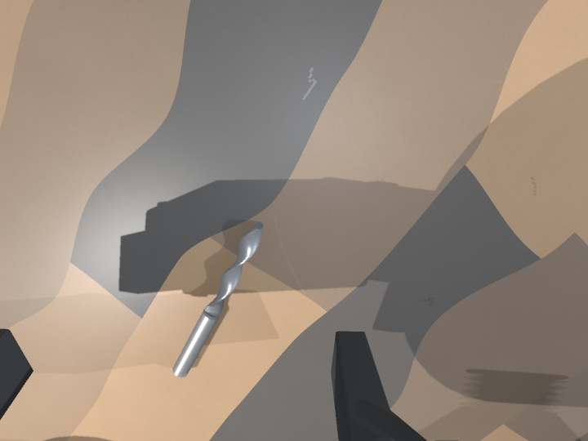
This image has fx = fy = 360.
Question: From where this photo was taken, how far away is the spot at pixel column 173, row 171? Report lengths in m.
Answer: The spot at pixel column 173, row 171 sits about 0.117 m away.

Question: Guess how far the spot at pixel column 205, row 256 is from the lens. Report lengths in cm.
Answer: 12.5 cm or so.

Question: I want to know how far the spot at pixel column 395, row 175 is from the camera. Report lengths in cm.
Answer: 10.8 cm.

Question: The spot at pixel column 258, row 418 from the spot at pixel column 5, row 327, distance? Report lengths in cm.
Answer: Roughly 10.9 cm.

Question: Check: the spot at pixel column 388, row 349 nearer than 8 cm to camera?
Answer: no

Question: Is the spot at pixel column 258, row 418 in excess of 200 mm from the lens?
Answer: no

